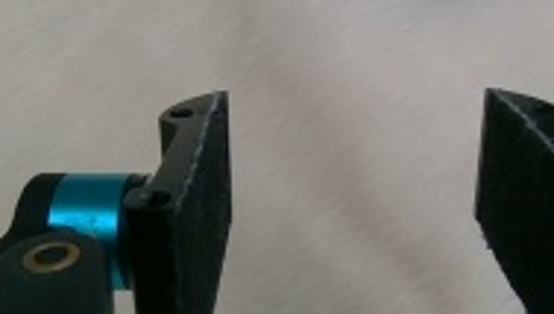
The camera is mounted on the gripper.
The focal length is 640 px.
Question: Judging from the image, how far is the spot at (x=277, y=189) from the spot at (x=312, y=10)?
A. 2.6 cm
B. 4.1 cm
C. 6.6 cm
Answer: C

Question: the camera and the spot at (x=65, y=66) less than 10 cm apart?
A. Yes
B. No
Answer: B

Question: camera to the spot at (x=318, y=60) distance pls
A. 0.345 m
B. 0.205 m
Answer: B

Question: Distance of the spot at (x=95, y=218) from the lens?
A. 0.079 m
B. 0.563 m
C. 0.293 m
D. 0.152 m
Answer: A

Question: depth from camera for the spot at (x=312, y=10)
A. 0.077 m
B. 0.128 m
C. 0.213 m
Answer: C

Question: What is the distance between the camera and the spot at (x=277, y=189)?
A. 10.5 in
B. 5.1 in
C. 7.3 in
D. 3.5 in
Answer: C

